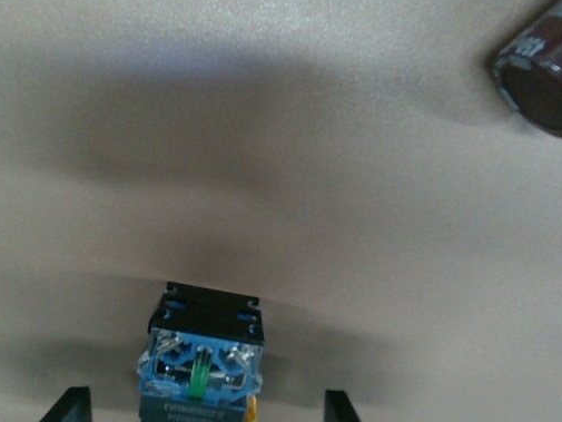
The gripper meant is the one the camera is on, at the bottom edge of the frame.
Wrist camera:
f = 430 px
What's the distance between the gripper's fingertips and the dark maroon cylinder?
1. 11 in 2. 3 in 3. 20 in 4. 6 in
4. 6 in

